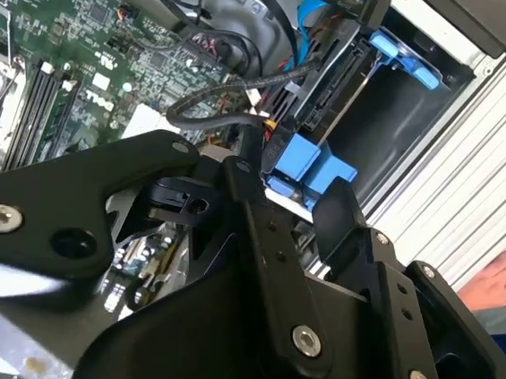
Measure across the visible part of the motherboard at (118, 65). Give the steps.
Physical size ≈ 17.8 cm
Opposite edges: (22, 69), (217, 61)
Size in pixels = √((217 − 22)² + (69 − 61)²) = 195 px
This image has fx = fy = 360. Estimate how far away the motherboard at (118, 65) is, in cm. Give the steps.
Distance from the camera = focal length × physical size / size in pixels = 360 × 17.8 / 195 = 32.9 cm
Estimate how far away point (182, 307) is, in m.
0.07
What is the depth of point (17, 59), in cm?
31.5
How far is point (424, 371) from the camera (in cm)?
7.2
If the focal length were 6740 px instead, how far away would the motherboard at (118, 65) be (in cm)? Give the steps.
Distance from the camera = focal length × physical size / size in pixels = 6740 × 17.8 / 195 = 615.2 cm
